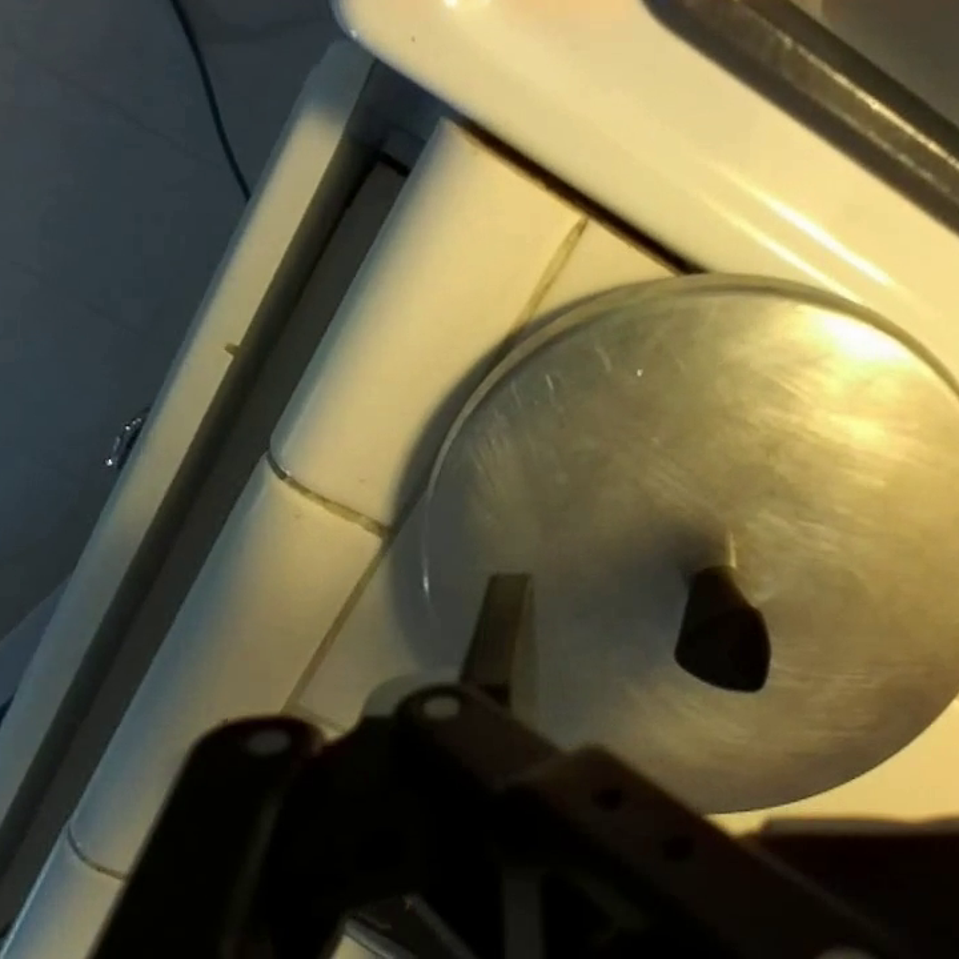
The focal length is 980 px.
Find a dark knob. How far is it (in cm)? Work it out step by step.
Position in the image: (721, 641)
Edge pixels: (716, 685), (738, 588)
Size in the image = sqrt((738 - 716)**2 + (685 - 588)**2) = 99 px
Physical size ~ 2.3 cm
Distance from the camera = focal length * physical size / size in the image = 980 * 2.3 / 99 = 22.8 cm
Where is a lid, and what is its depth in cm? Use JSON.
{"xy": [714, 454], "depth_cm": 24.0}
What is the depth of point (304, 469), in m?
0.267
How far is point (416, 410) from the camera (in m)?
0.261
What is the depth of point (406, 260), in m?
0.246
